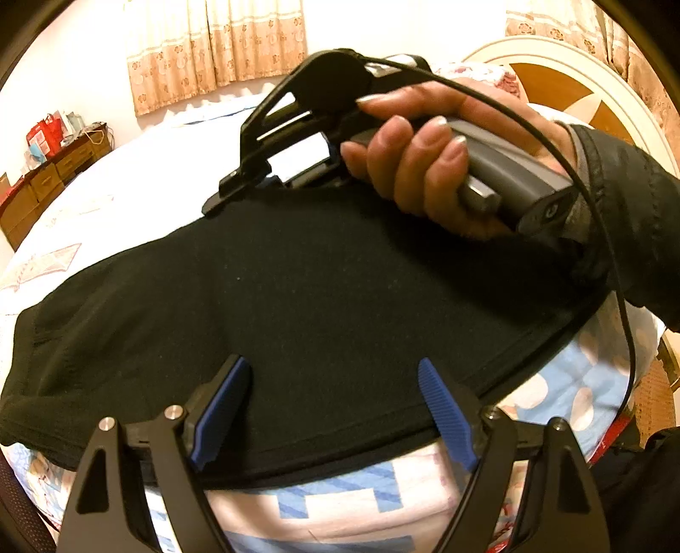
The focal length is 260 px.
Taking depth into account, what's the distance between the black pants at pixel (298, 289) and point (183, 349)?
Around 6.5 centimetres.

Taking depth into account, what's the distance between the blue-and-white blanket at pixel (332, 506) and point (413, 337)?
Around 8.7 centimetres.

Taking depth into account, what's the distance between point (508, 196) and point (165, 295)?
Around 17.2 centimetres.

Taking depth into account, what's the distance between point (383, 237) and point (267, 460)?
Around 13.0 centimetres.

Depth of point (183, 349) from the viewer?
About 10.9 centimetres from the camera.

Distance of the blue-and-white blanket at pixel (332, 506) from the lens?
It's 8.1 centimetres away.

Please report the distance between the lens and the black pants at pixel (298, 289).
It's about 12.8 centimetres away.

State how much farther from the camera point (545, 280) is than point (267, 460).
That's about 4.6 centimetres.

